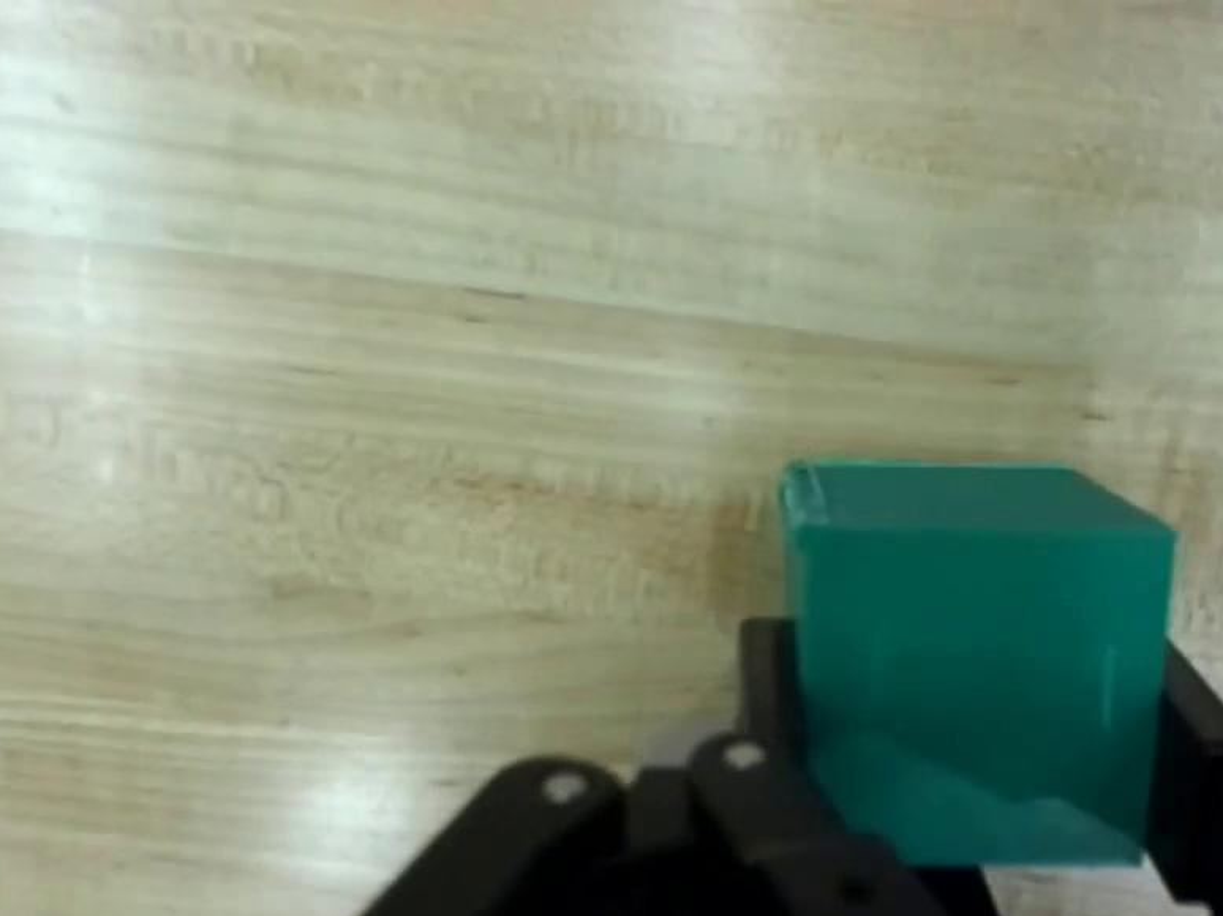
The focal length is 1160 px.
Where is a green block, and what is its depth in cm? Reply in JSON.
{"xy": [983, 662], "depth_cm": 14.3}
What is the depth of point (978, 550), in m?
0.140
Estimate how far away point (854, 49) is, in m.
0.176
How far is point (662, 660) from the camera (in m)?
0.201
